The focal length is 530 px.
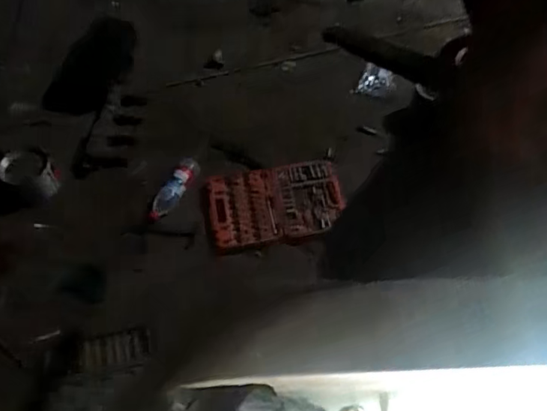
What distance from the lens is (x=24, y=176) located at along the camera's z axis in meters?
1.558

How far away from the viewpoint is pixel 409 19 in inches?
69.43

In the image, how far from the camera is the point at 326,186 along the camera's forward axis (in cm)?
153.5

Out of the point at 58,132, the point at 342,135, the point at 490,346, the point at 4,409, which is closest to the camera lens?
the point at 490,346

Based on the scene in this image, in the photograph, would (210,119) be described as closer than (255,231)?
No

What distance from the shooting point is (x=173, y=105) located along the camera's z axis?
5.664 feet

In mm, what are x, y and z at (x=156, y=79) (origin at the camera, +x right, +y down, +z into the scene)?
(-381, -411, 1743)

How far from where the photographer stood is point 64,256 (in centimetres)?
149.7

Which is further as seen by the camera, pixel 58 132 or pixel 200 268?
pixel 58 132

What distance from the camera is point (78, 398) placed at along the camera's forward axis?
4.355 ft

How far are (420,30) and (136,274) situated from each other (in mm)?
1206

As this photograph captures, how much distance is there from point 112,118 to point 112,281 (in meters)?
0.561

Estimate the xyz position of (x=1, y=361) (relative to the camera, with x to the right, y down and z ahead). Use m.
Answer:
(-0.710, 0.405, 1.389)

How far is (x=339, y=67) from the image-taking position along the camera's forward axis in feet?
5.606

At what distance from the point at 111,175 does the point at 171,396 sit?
1312 millimetres

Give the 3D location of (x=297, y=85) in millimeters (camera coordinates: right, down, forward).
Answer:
(77, -391, 1732)

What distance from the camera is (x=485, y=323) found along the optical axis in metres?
0.409

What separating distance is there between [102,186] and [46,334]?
1.521 ft

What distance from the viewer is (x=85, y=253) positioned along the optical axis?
4.911 ft

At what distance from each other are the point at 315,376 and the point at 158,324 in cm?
107.9

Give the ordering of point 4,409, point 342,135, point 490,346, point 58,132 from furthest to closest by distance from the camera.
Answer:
point 58,132 > point 342,135 > point 4,409 > point 490,346

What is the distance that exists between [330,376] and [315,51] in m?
1.515

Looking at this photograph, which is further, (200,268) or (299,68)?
(299,68)
